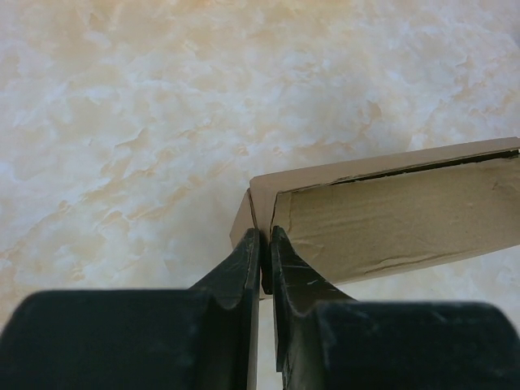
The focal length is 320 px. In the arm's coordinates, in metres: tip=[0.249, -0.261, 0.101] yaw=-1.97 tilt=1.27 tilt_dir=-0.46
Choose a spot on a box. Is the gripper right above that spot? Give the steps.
Box: pixel (388, 211)
Where the gripper would land: (244, 267)
Error right in the image: about 0.064 m
Error up in the image: about 0.016 m
Image right, in the arm's axes = (cos(yaw), sin(yaw)) = (cos(-1.97), sin(-1.97)) = (-0.389, -0.921)
Image up, in the arm's axes = (-sin(yaw), cos(yaw)) = (0.921, -0.389)
Move = error right * image right + error up * image up = 0.064 * (-0.389, -0.921) + 0.016 * (0.921, -0.389) = (-0.010, -0.065) m
Target = tip + move = (0.249, -0.261) + (-0.010, -0.065) = (0.239, -0.326) m
Distance to move = sqrt((-0.010)^2 + (-0.065)^2) = 0.066 m
Lined up (within 0.02 m)? 0.066 >= 0.02, so no
